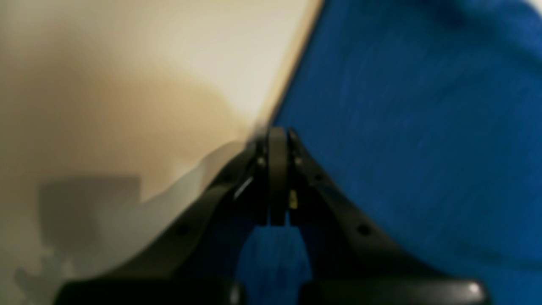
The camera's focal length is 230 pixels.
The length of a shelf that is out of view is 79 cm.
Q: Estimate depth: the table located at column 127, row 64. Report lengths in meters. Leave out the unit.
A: 0.123
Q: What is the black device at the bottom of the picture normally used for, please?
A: Gripping and picking things up
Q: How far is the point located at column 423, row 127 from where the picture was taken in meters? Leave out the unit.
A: 0.156
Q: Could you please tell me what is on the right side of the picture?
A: A piece of blue fabric
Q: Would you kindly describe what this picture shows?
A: A dark gripper is reaching over a blue cloth that lies on a pale, light brown surface, with shadows falling on the left.
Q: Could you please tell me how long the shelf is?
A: The shelf is 79 cm long.
